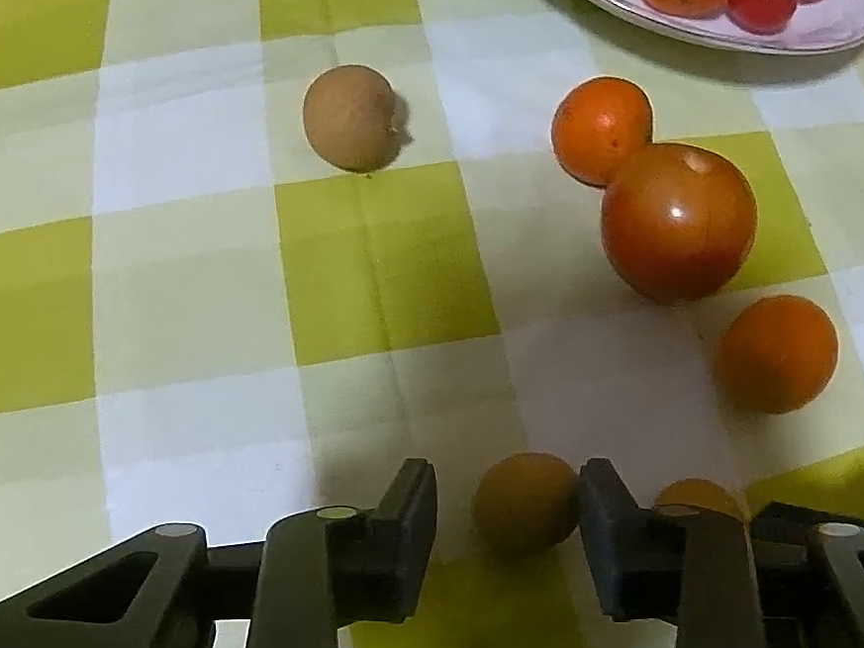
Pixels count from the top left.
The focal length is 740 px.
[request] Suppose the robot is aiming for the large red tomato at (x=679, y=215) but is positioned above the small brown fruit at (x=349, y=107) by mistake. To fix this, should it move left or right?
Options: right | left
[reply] right
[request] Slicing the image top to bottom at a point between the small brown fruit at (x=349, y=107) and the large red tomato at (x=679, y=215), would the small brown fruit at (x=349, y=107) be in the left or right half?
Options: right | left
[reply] left
